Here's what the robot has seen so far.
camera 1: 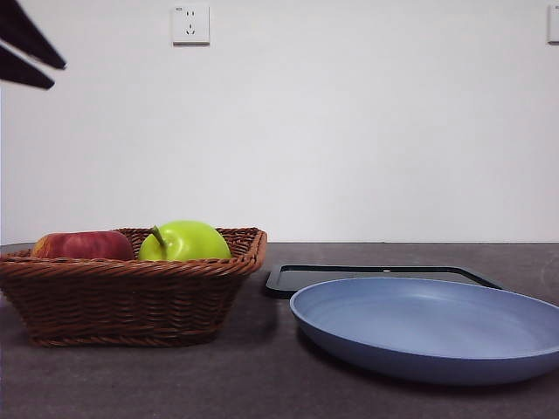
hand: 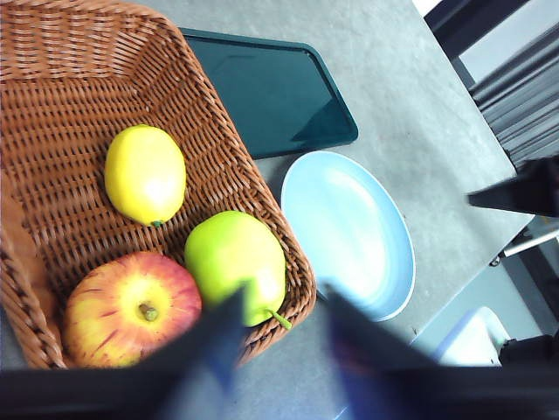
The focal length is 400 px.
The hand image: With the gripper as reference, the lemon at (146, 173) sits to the left.
